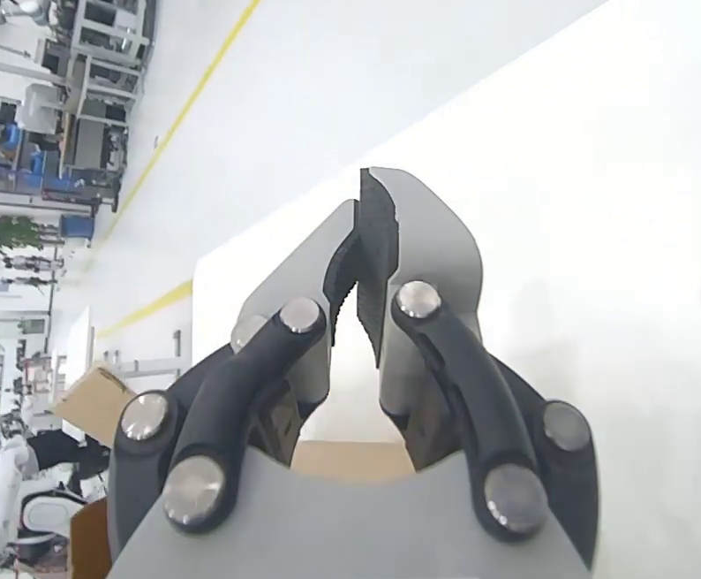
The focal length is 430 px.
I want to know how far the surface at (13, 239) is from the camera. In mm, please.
The surface at (13, 239) sits about 5858 millimeters away.

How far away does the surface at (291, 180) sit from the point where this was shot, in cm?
181.1 centimeters, roughly.

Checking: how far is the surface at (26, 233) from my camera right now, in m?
Around 5.859 meters.

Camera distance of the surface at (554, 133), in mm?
The camera is 259 millimeters from the surface at (554, 133).

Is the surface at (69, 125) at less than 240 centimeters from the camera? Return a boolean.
False

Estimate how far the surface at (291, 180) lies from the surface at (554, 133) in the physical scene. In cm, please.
~164.5 centimeters

